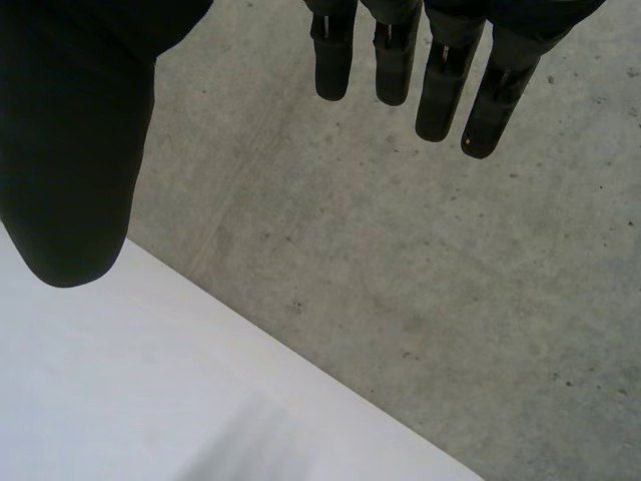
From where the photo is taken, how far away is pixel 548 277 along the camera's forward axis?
0.614 metres

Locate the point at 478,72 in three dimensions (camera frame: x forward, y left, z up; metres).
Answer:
(0.615, -0.253, 0.258)

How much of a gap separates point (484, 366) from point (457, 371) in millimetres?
44

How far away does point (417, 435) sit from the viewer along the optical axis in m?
0.663

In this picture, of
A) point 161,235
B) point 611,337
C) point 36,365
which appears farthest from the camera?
point 161,235

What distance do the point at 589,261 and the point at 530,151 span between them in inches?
7.50

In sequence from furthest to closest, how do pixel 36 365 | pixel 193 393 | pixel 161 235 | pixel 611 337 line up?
pixel 161 235 → pixel 611 337 → pixel 193 393 → pixel 36 365

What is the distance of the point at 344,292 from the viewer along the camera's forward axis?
2.244ft

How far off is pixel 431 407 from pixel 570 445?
0.218 metres

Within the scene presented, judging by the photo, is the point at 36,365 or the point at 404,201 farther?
the point at 404,201

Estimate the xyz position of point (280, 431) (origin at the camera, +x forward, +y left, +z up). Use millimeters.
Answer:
(476, 44, -235)

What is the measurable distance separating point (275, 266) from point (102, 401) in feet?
1.224

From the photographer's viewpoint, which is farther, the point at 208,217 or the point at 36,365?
the point at 208,217

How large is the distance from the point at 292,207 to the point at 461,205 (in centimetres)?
28.1

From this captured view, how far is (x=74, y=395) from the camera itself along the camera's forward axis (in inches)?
14.36

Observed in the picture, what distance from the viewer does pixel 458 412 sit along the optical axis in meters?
0.654

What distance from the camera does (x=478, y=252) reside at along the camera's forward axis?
24.95 inches

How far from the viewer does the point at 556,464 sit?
0.626 meters

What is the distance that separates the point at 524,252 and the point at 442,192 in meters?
0.158

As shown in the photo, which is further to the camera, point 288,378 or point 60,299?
point 288,378

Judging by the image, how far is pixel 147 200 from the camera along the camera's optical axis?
2.477 ft

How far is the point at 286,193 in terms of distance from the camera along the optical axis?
69.6 cm

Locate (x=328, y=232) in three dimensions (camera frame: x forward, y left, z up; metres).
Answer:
(0.684, -0.019, 0.007)
